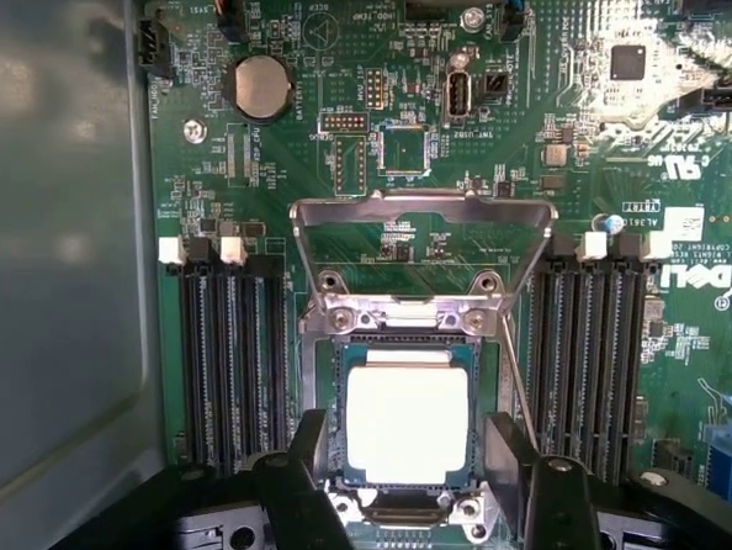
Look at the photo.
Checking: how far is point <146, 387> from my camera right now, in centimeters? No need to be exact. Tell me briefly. It's 17 cm away.
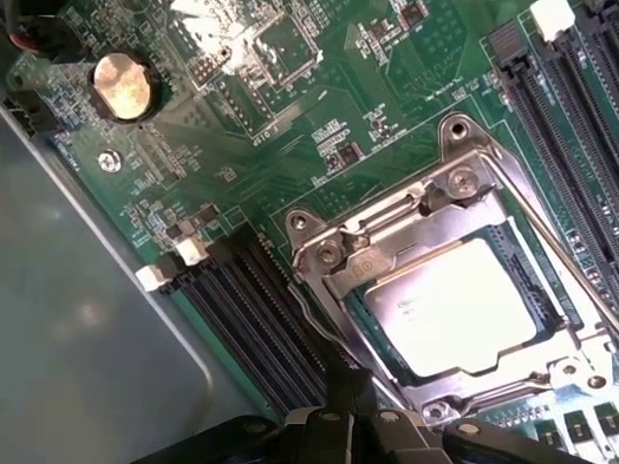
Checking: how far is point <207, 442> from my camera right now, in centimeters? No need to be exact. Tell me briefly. It's 10 cm away.
